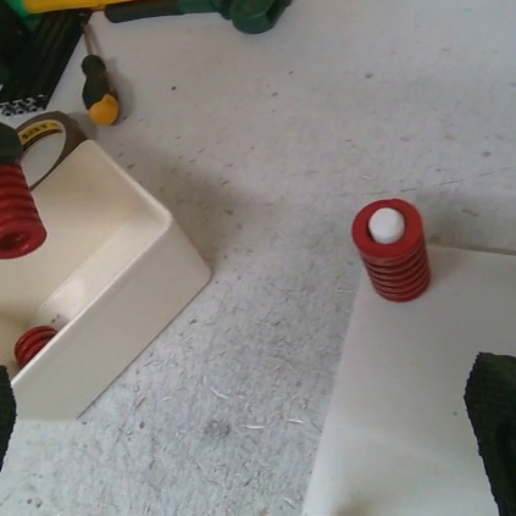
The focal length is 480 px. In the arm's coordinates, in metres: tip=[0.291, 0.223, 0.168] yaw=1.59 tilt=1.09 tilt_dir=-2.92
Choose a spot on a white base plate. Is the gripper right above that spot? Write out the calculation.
White base plate: pixel (397, 454)
Where the gripper would land: (357, 467)
Offset right in the image: about 0.018 m
Offset up in the image: about 0.005 m
Image right, in the arm's axes = (cos(yaw), sin(yaw)) = (cos(1.59), sin(1.59)) = (-0.019, 1.000)
Image up, in the arm's axes = (-sin(yaw), cos(yaw)) = (-1.000, -0.019)
Move = offset right * image right + offset up * image up = 0.018 * (-0.019, 1.000) + 0.005 * (-1.000, -0.019) = (-0.005, 0.018) m
New position = tip + move = (0.291, 0.223) + (-0.005, 0.018) = (0.286, 0.241) m
Length of the move = sqrt((-0.005)^2 + 0.018^2) = 0.019 m
Lined up (within 0.02 m)? 0.019 < 0.02, so yes
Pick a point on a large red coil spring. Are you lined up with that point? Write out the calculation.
Large red coil spring: pixel (397, 266)
Where the gripper would land: (357, 467)
Offset right in the image: about 0.035 m
Offset up in the image: about 0.072 m
Image right, in the arm's axes = (cos(yaw), sin(yaw)) = (cos(1.59), sin(1.59)) = (-0.019, 1.000)
Image up, in the arm's axes = (-sin(yaw), cos(yaw)) = (-1.000, -0.019)
Move = offset right * image right + offset up * image up = 0.035 * (-0.019, 1.000) + 0.072 * (-1.000, -0.019) = (-0.073, 0.034) m
New position = tip + move = (0.291, 0.223) + (-0.073, 0.034) = (0.218, 0.257) m
Length of the move = sqrt((-0.073)^2 + 0.034^2) = 0.081 m
Lined up (within 0.02 m)? 0.081 >= 0.02, so no
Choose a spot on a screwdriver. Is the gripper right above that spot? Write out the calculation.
Screwdriver: pixel (99, 94)
Where the gripper would land: (357, 467)
Offset right in the image: about -0.176 m
Offset up in the image: about 0.296 m
Image right, in the arm's axes = (cos(yaw), sin(yaw)) = (cos(1.59), sin(1.59)) = (-0.019, 1.000)
Image up, in the arm's axes = (-sin(yaw), cos(yaw)) = (-1.000, -0.019)
Move = offset right * image right + offset up * image up = -0.176 * (-0.019, 1.000) + 0.296 * (-1.000, -0.019) = (-0.293, -0.182) m
New position = tip + move = (0.291, 0.223) + (-0.293, -0.182) = (-0.002, 0.041) m
Length of the move = sqrt((-0.293)^2 + (-0.182)^2) = 0.345 m
Lined up (within 0.02 m)? 0.345 >= 0.02, so no
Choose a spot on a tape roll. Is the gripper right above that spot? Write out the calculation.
Tape roll: pixel (50, 125)
Where the gripper would land: (357, 467)
Offset right in the image: about -0.240 m
Offset up in the image: about 0.295 m
Image right, in the arm's axes = (cos(yaw), sin(yaw)) = (cos(1.59), sin(1.59)) = (-0.019, 1.000)
Image up, in the arm's axes = (-sin(yaw), cos(yaw)) = (-1.000, -0.019)
Move = offset right * image right + offset up * image up = -0.240 * (-0.019, 1.000) + 0.295 * (-1.000, -0.019) = (-0.290, -0.246) m
New position = tip + move = (0.291, 0.223) + (-0.290, -0.246) = (0.001, -0.023) m
Length of the move = sqrt((-0.290)^2 + (-0.246)^2) = 0.380 m
Lined up (within 0.02 m)? 0.380 >= 0.02, so no
